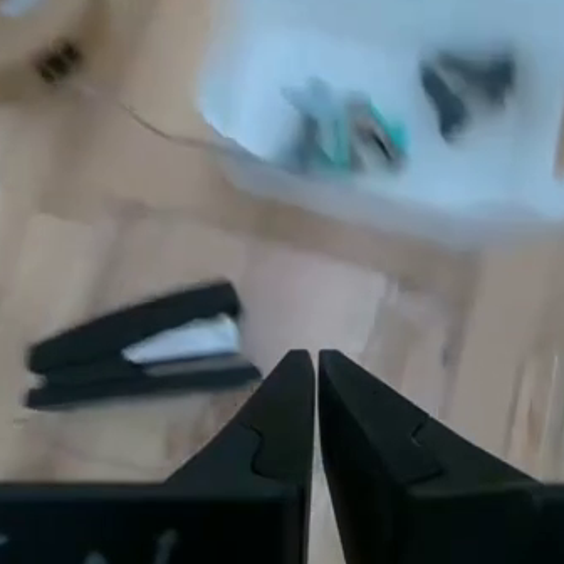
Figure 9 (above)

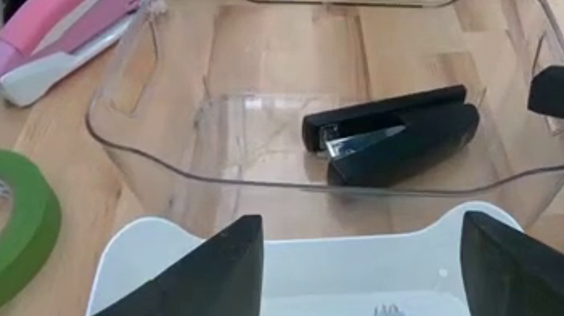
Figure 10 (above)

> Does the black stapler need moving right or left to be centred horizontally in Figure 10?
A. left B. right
A.
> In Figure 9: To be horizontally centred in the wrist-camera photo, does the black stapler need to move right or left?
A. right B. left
A.
